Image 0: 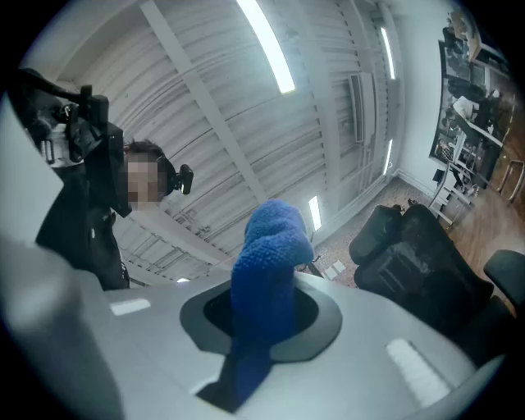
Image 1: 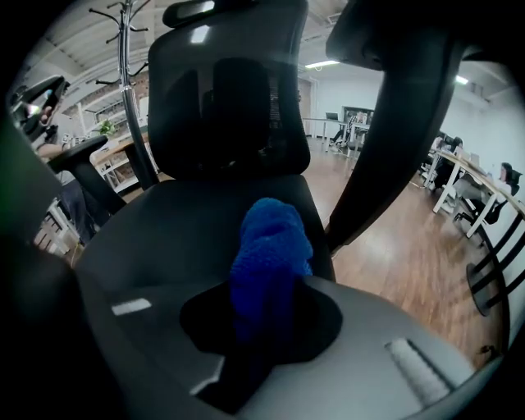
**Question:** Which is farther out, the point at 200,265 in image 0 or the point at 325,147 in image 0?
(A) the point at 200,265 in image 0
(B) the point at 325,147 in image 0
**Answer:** A

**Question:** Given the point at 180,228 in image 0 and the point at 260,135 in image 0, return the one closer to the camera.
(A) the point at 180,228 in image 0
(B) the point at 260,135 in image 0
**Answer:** B

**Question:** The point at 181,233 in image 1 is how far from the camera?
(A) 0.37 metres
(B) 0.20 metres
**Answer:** B

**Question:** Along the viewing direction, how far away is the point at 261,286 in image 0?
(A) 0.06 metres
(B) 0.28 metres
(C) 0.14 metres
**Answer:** A

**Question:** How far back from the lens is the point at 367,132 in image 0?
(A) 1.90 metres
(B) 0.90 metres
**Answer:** A

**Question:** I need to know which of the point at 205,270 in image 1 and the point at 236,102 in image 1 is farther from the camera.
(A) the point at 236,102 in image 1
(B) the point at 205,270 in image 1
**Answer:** A

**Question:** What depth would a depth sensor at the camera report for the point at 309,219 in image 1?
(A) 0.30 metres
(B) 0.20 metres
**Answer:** B

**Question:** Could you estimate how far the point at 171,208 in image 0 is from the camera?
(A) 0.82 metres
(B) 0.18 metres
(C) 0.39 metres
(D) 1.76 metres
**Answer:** D

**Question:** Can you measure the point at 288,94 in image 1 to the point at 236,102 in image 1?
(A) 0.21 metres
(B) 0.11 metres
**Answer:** B

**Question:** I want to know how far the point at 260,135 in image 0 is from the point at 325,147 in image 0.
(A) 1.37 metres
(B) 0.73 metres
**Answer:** A

